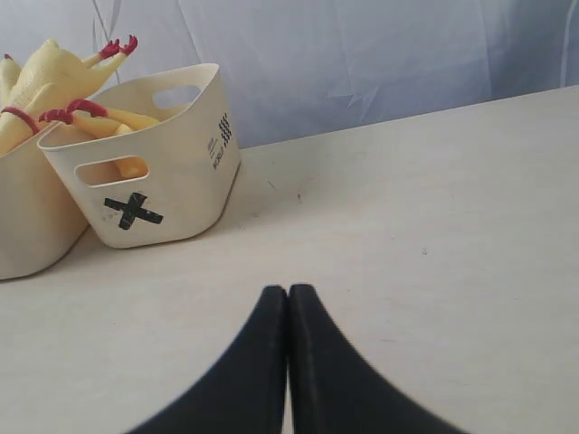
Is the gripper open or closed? The gripper looks closed, with its two black fingers pressed together.
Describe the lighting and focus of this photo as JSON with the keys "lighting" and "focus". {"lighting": "bright and even", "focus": "mostly sharp"}
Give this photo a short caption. Cream bins on a pale tabletop
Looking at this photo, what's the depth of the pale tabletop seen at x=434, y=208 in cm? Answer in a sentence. From the viewpoint of this photo, the pale tabletop seen at x=434, y=208 is 46.3 cm away.
